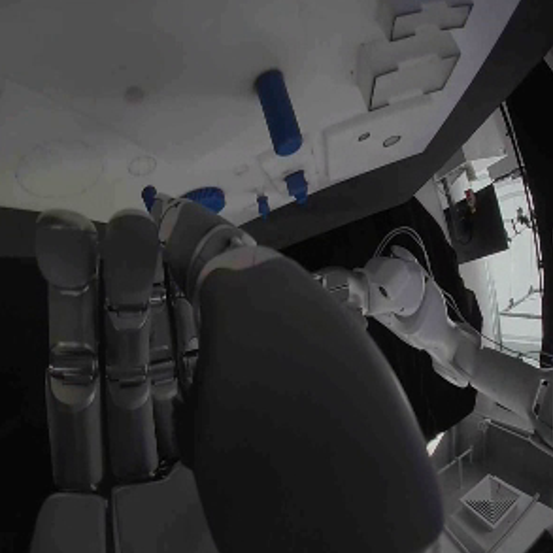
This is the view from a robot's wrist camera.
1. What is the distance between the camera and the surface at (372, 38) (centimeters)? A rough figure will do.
Along the camera's viewing axis, the surface at (372, 38) is 13 centimetres out.
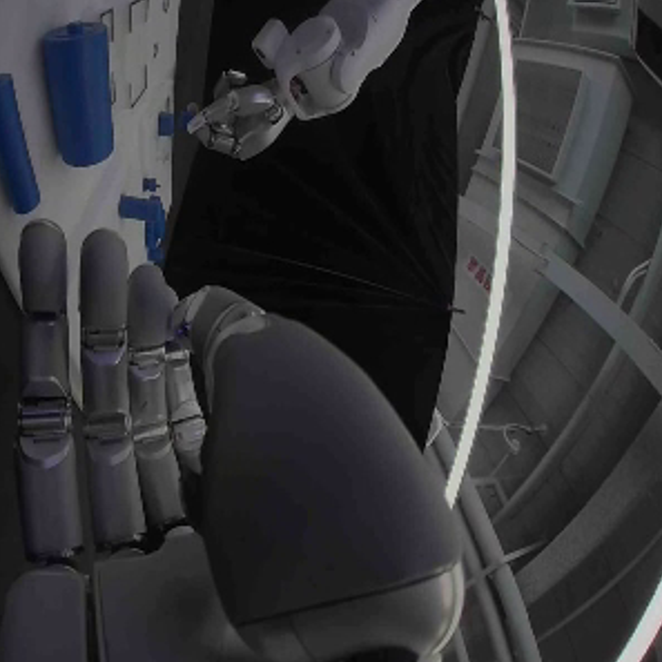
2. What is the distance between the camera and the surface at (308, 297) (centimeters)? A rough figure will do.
Along the camera's viewing axis, the surface at (308, 297) is 107 centimetres out.
